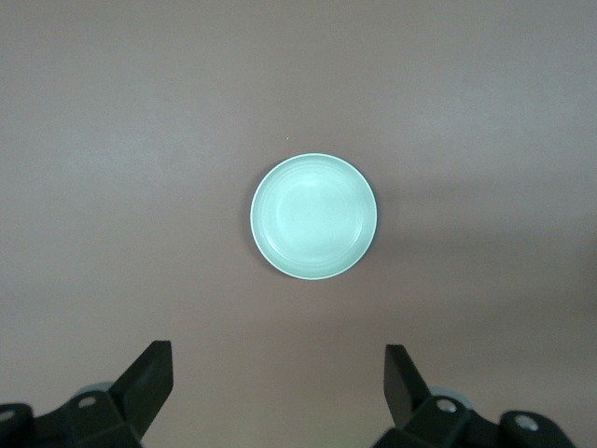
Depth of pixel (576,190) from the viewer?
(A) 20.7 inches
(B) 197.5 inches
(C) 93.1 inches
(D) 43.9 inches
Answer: (A) 20.7 inches
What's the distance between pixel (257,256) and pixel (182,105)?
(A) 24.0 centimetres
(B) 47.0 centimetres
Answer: (A) 24.0 centimetres
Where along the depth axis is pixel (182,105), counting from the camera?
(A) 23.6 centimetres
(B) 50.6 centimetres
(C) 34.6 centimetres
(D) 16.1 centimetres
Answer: (B) 50.6 centimetres
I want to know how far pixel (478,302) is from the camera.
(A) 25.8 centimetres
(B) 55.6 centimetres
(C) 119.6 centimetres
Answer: (B) 55.6 centimetres
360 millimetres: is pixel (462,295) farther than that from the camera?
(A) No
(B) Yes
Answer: (B) Yes
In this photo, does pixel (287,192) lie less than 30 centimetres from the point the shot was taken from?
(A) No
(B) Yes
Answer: (A) No
